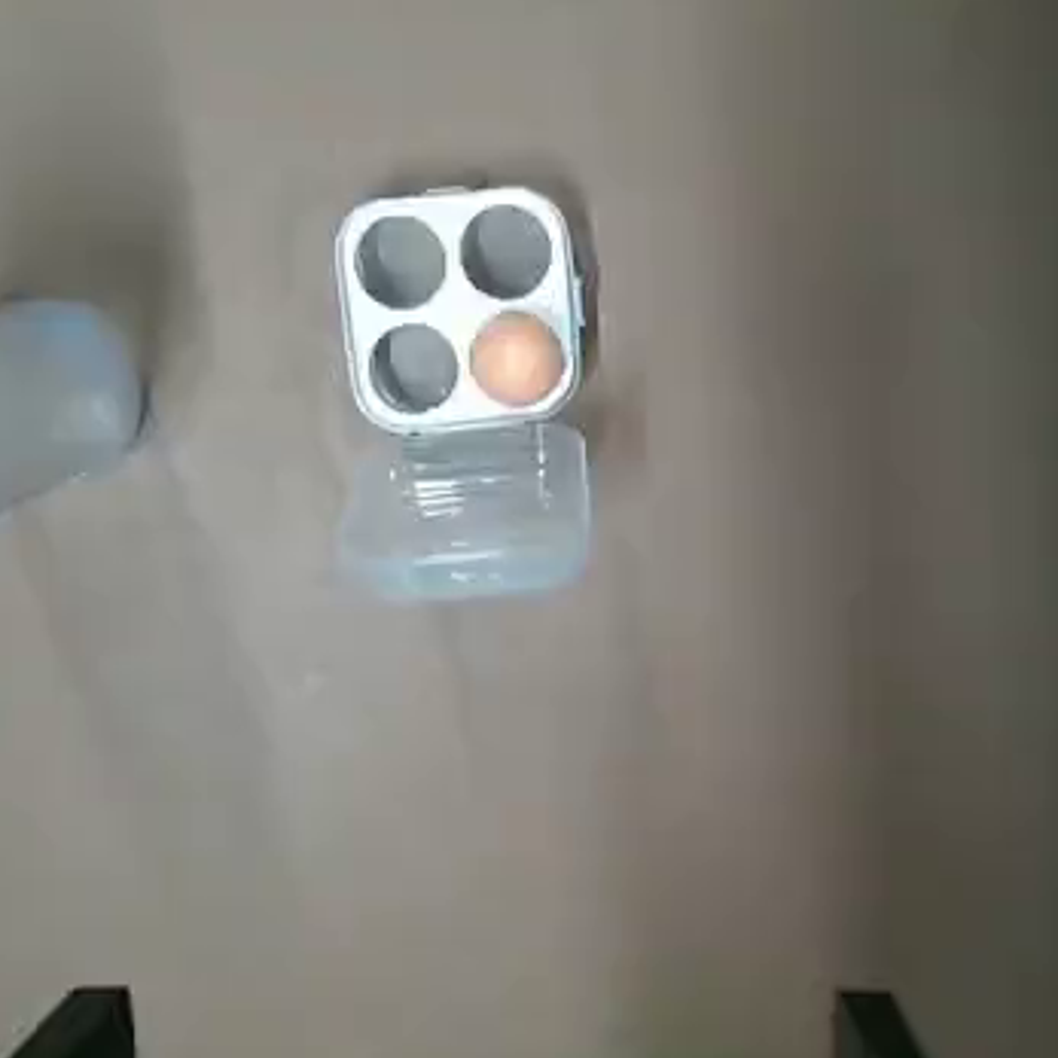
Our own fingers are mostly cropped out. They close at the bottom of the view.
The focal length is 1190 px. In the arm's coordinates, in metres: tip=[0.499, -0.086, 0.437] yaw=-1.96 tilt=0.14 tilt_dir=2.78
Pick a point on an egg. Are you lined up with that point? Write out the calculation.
Egg: pixel (516, 367)
Where the gripper would land: (542, 537)
Offset right in the picture ≈ -0.012 m
Offset up in the picture ≈ 0.061 m
Picture right, in the arm's axes = (cos(yaw), sin(yaw)) = (cos(-1.96), sin(-1.96)) = (-0.379, -0.925)
Picture up, in the arm's axes = (-sin(yaw), cos(yaw)) = (0.925, -0.379)
Move = offset right × picture right + offset up × picture up = -0.012 × (-0.379, -0.925) + 0.061 × (0.925, -0.379) = (0.061, -0.012) m
Goal = tip + move = (0.499, -0.086) + (0.061, -0.012) = (0.560, -0.098) m
Distance to move = √(0.061² + (-0.012)²) = 0.062 m
Lined up (within 0.02 m)? 0.062 ≥ 0.02, so no
